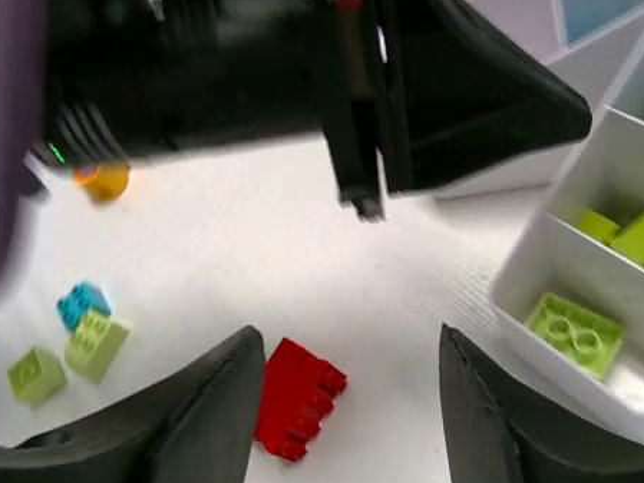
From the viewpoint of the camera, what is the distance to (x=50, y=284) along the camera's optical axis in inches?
20.83

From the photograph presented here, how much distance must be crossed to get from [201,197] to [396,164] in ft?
1.069

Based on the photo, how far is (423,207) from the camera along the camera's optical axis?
1.321 ft

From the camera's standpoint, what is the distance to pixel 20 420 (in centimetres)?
46.2

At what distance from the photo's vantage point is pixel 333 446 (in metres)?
0.342

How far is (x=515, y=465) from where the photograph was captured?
2.79 inches

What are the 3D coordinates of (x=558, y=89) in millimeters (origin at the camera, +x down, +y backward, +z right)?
(-57, -207, 89)

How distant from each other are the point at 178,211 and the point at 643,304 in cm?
38.2

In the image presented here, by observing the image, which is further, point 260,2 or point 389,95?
point 389,95

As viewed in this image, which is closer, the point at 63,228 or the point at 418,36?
the point at 418,36

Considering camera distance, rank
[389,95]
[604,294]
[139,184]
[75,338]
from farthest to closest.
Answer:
1. [139,184]
2. [75,338]
3. [604,294]
4. [389,95]

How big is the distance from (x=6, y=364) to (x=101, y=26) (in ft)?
1.367

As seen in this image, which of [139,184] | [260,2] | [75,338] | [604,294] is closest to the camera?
[260,2]

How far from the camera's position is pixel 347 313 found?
0.385 metres

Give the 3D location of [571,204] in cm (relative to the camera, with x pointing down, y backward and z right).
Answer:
(-1.9, -27.8, 12.7)

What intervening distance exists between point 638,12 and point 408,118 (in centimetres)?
13.9

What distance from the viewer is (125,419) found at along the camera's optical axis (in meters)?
0.087

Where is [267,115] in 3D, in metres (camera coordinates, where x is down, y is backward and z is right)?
(-0.041, -0.188, -0.017)

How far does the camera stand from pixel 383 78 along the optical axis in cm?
18.7

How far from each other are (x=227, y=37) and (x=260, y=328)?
0.870 ft

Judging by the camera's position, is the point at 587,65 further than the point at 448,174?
Yes

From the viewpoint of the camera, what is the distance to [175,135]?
197mm

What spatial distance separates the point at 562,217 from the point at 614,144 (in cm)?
4.3
